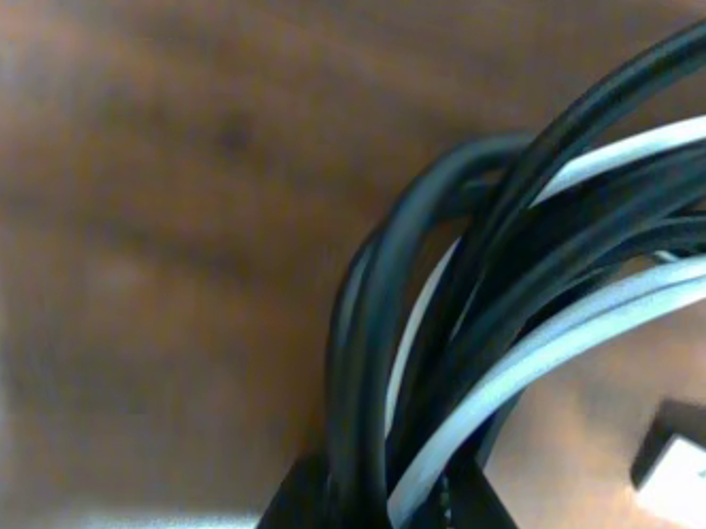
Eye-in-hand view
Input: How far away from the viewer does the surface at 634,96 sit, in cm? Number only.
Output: 8.8
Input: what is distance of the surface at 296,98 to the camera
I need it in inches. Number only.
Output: 3.4
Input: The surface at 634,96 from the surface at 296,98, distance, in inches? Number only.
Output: 1.7
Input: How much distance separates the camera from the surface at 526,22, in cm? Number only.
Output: 9.0
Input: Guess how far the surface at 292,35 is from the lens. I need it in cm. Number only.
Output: 8.4
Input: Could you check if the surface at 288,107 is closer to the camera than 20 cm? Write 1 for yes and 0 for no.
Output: 1
